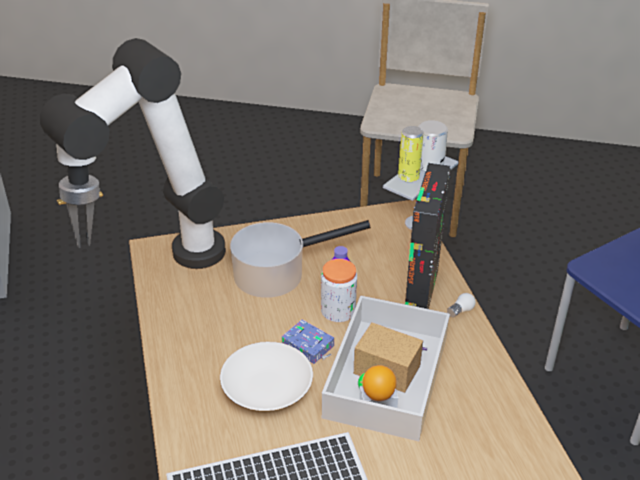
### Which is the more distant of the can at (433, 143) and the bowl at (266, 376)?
The more distant is the can.

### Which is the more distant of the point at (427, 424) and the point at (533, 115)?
The more distant is the point at (533, 115).

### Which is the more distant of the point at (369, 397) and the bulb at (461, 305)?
The more distant is the bulb at (461, 305).

